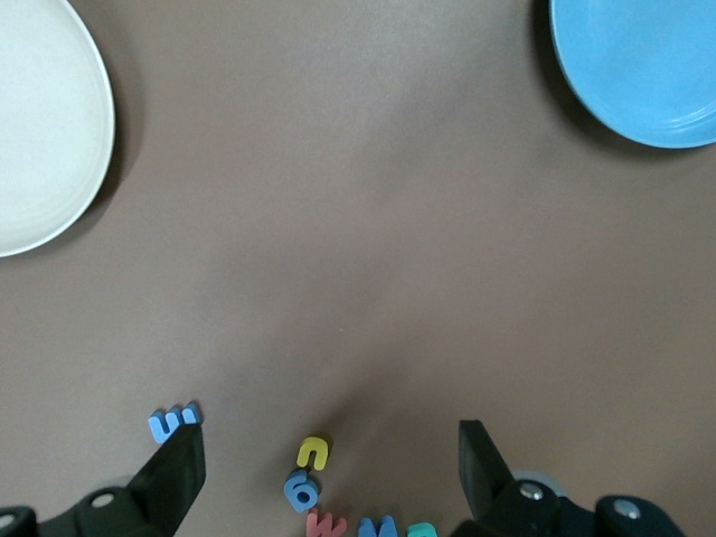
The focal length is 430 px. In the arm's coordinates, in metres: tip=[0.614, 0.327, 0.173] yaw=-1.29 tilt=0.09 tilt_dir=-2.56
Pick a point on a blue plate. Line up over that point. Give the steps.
Blue plate: pixel (638, 66)
Going straight down, the gripper lands at: (338, 302)
Gap right in the image ~ 0.218 m
Gap up in the image ~ 0.171 m
Image right, in the arm's axes = (cos(yaw), sin(yaw)) = (cos(-1.29), sin(-1.29)) = (0.277, -0.961)
Image up, in the arm's axes = (-sin(yaw), cos(yaw)) = (0.961, 0.277)
Move = gap right * image right + gap up * image up = 0.218 * (0.277, -0.961) + 0.171 * (0.961, 0.277) = (0.225, -0.162) m
Goal = tip + move = (0.614, 0.327) + (0.225, -0.162) = (0.839, 0.165) m
Distance to move = sqrt(0.225**2 + (-0.162)**2) = 0.277 m
Lined up before the move (within 0.02 m)? 0.277 >= 0.02, so no
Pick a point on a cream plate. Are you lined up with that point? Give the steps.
Cream plate: pixel (45, 134)
Going straight down, the gripper lands at: (338, 302)
Gap right in the image ~ -0.197 m
Gap up in the image ~ 0.125 m
Image right, in the arm's axes = (cos(yaw), sin(yaw)) = (cos(-1.29), sin(-1.29)) = (0.277, -0.961)
Image up, in the arm's axes = (-sin(yaw), cos(yaw)) = (0.961, 0.277)
Move = gap right * image right + gap up * image up = -0.197 * (0.277, -0.961) + 0.125 * (0.961, 0.277) = (0.066, 0.224) m
Goal = tip + move = (0.614, 0.327) + (0.066, 0.224) = (0.680, 0.551) m
Distance to move = sqrt(0.066**2 + 0.224**2) = 0.234 m
Lined up (within 0.02 m)? 0.234 >= 0.02, so no
